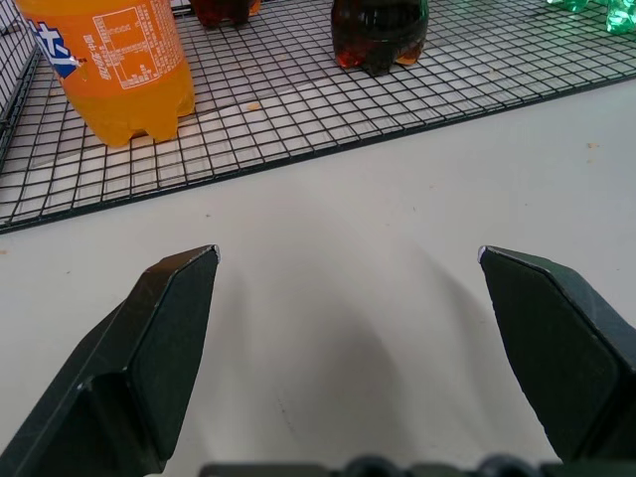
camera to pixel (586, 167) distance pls 18.3 centimetres, roughly.
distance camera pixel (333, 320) I'd estimate 13.2 centimetres.
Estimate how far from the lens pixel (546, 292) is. 7.5 centimetres from the camera.
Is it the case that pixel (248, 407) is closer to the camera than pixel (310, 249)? yes
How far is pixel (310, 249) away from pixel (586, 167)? approx 13.9 centimetres
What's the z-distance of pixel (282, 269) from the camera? Roughly 14.8 centimetres.
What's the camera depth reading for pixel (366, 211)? I'd say 16.9 centimetres.
